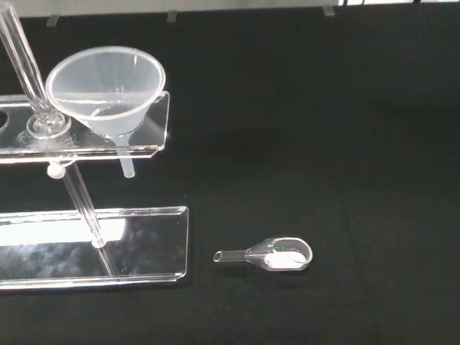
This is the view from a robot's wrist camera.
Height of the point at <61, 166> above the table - 154 millimetres
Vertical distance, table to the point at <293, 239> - 17 millimetres
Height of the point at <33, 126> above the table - 182 millimetres
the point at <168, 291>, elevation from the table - 0 millimetres
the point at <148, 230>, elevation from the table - 0 millimetres
